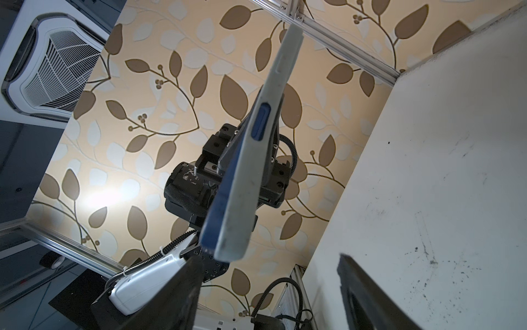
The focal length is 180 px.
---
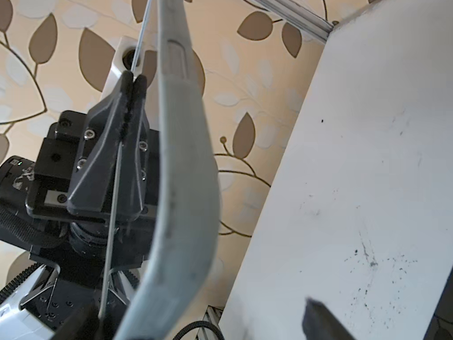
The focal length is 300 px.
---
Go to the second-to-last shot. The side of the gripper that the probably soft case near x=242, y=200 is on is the left.
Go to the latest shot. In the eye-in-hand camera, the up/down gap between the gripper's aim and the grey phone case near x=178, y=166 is 2.3 inches up.
